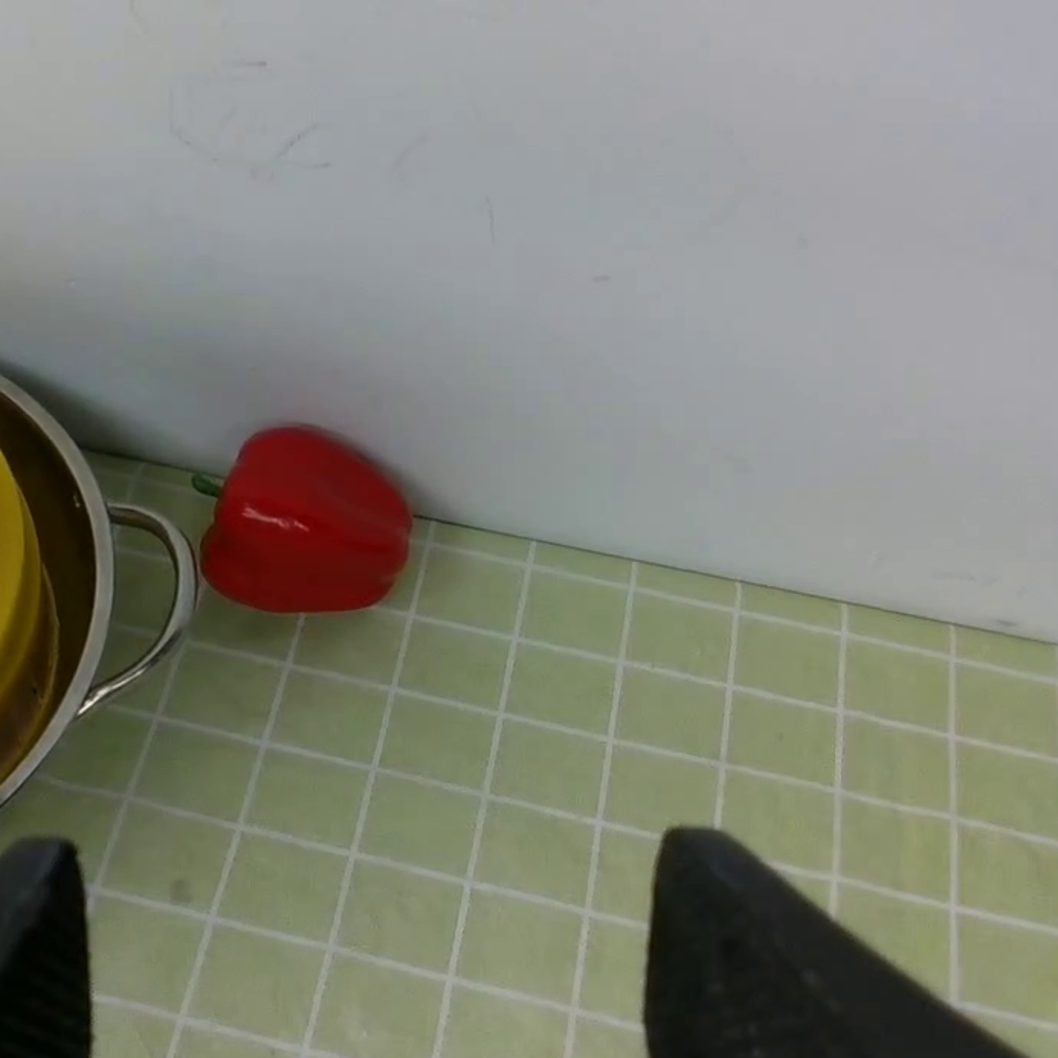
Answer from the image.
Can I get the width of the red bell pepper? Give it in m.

0.086 m

